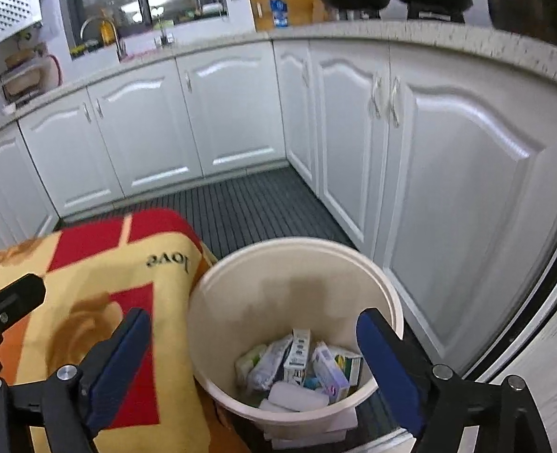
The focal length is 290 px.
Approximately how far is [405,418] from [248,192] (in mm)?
1402

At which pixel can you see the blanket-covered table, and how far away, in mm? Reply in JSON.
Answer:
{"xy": [105, 291], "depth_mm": 279}

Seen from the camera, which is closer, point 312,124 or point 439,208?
point 439,208

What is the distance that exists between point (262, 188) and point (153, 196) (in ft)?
1.984

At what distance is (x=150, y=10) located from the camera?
54.93 inches

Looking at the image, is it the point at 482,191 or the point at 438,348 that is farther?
the point at 438,348

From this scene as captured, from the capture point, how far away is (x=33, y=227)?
3.517ft

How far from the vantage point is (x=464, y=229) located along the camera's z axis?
455 mm

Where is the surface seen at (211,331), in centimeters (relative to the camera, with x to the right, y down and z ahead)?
(-8.9, 14.3, 37.2)

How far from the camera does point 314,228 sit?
115.4 centimetres

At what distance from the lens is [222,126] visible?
1.384m

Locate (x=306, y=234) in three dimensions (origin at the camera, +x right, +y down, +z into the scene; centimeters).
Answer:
(11.0, 2.9, 113.6)

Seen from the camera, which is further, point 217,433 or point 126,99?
point 126,99

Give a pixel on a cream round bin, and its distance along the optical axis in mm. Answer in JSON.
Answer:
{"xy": [386, 300], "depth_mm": 338}

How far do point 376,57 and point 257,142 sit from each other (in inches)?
39.46

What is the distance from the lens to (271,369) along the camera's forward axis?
432 millimetres

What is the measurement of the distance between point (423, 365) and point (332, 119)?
91.9 centimetres

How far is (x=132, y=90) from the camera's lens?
1134 mm

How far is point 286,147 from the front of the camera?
60.00 inches
